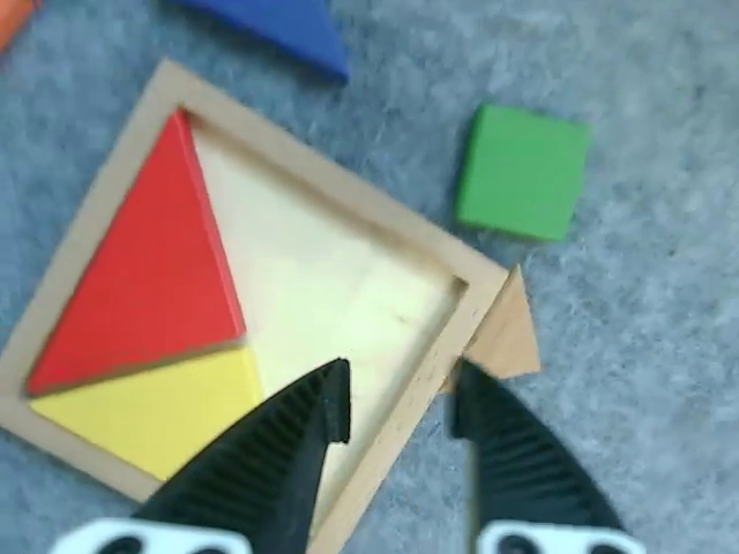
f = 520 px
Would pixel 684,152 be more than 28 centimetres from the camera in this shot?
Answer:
no
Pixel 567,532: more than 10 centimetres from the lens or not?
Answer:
no
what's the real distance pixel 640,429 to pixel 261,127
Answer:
15.6 centimetres
